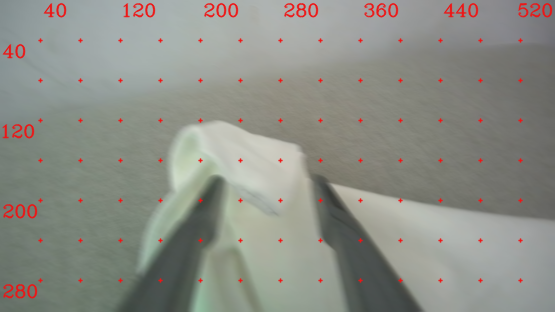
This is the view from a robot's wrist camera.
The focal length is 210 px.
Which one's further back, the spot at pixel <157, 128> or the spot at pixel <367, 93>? The spot at pixel <367, 93>
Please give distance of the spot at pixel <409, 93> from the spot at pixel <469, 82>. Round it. 9 centimetres
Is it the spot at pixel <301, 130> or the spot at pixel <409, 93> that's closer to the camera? The spot at pixel <301, 130>
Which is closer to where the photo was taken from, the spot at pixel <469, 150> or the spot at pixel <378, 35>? The spot at pixel <469, 150>
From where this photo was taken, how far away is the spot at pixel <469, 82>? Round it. 23 centimetres
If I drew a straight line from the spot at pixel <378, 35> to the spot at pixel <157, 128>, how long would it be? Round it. 34 centimetres
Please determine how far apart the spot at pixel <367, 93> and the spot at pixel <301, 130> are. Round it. 9 centimetres
